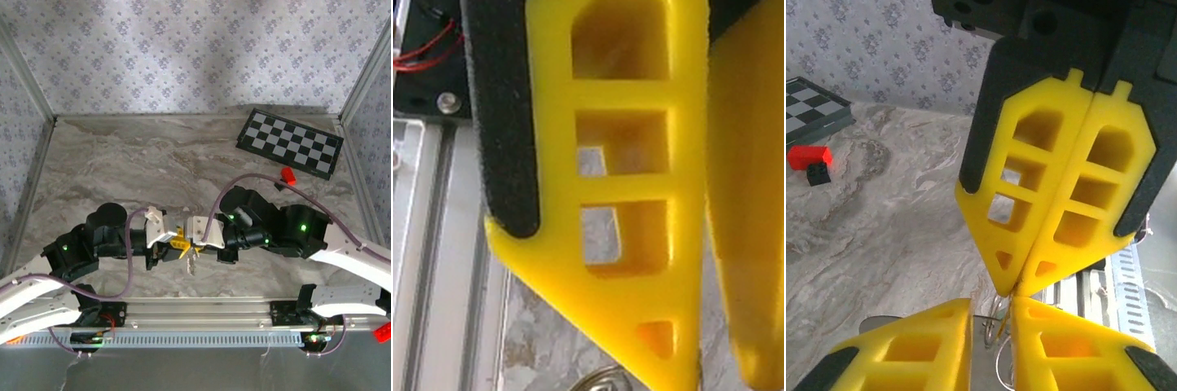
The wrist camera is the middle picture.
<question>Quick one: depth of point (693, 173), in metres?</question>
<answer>0.08 metres.</answer>
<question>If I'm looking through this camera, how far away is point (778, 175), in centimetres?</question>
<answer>8 centimetres.</answer>
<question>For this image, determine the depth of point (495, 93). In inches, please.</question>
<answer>3 inches.</answer>
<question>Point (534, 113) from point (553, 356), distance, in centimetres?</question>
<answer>31 centimetres.</answer>
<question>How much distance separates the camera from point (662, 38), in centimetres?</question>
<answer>7 centimetres.</answer>
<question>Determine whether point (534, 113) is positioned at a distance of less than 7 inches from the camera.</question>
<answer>Yes.</answer>
